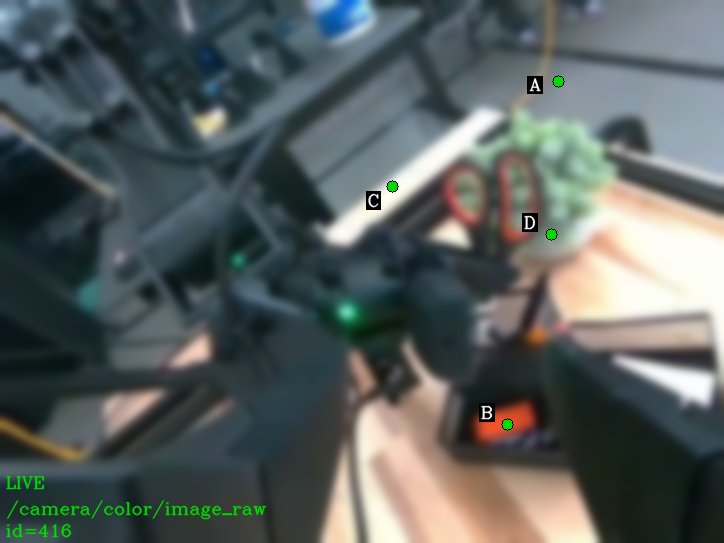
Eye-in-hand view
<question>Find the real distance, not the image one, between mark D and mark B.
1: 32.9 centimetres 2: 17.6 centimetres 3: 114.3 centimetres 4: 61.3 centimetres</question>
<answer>2: 17.6 centimetres</answer>
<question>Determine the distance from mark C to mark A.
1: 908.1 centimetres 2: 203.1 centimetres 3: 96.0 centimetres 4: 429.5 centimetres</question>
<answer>2: 203.1 centimetres</answer>
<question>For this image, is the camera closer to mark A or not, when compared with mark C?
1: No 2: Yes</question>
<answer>1: No</answer>
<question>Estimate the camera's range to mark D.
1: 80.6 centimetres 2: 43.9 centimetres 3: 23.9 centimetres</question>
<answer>2: 43.9 centimetres</answer>
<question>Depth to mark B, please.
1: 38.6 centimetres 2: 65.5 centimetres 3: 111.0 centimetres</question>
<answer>1: 38.6 centimetres</answer>
